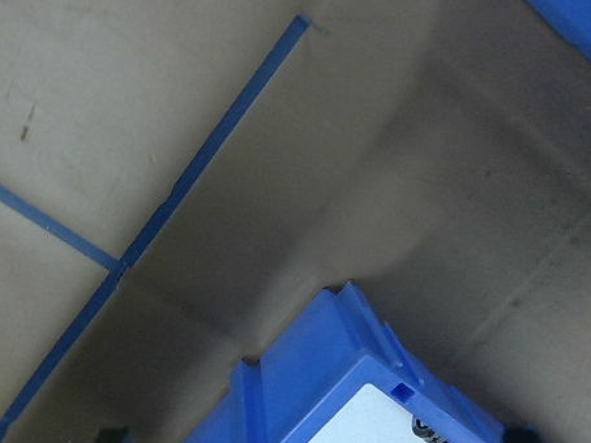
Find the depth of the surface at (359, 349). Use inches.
12.2
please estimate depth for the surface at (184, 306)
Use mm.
422
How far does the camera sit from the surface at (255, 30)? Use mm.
380
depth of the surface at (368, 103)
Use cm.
39.9
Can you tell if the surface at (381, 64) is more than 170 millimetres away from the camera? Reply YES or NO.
YES
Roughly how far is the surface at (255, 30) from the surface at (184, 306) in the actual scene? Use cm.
19.2
